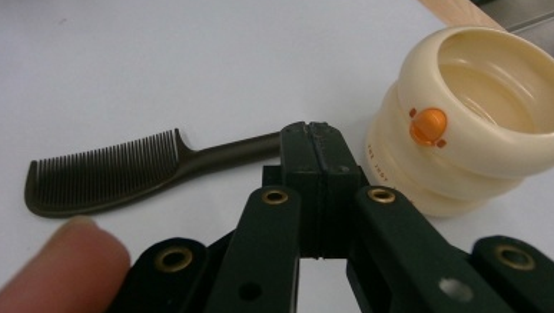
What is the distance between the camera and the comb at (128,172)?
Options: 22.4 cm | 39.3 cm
22.4 cm
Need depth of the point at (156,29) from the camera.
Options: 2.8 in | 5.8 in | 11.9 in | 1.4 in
11.9 in
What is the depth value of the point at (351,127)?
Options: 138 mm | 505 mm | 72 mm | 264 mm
264 mm
